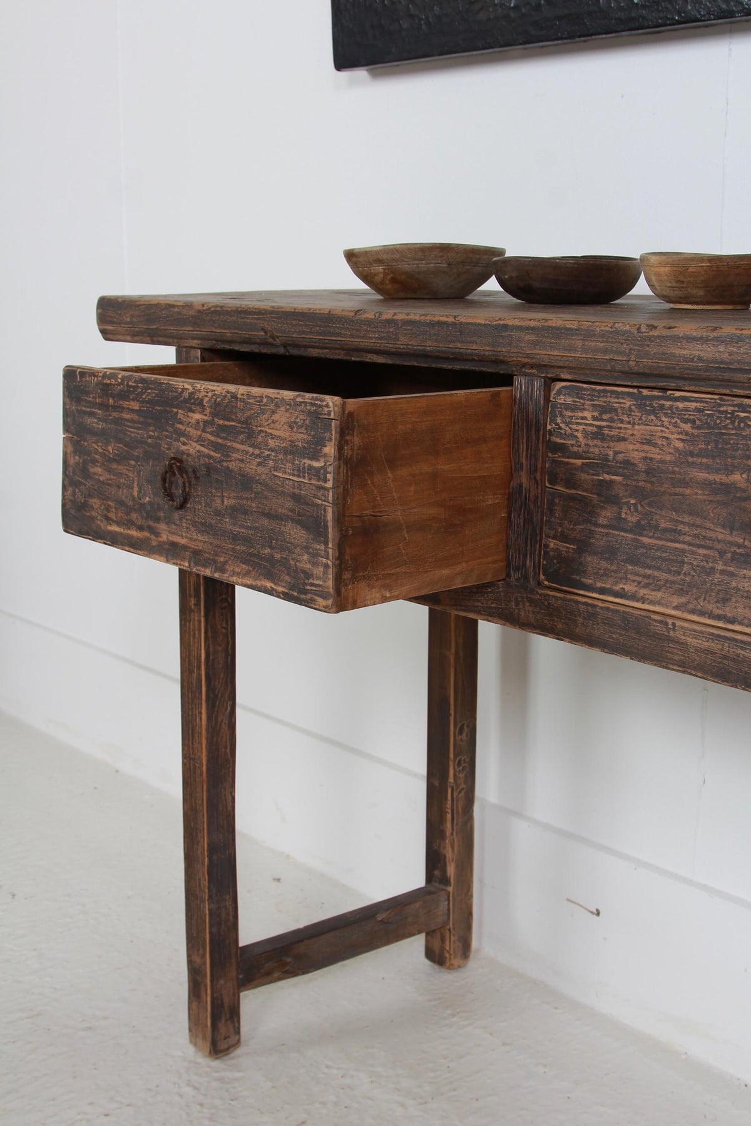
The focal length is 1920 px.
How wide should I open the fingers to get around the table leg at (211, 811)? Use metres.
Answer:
0.06 meters
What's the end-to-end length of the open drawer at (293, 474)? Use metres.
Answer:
0.40 meters
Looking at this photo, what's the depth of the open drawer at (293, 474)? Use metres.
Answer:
1.69 meters
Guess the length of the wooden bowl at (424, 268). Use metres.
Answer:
0.15 meters
